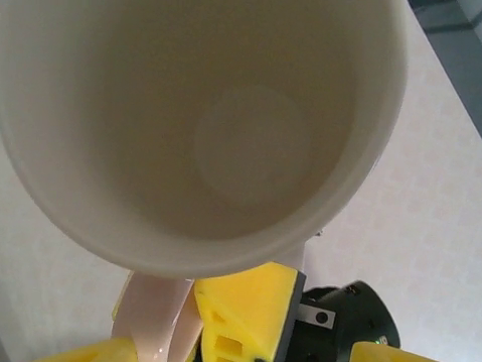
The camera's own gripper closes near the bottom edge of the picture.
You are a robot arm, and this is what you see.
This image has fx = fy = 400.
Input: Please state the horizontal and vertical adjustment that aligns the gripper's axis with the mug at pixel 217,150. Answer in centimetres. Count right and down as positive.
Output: -1.1, -2.7
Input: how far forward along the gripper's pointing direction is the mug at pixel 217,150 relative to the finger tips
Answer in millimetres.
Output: 78
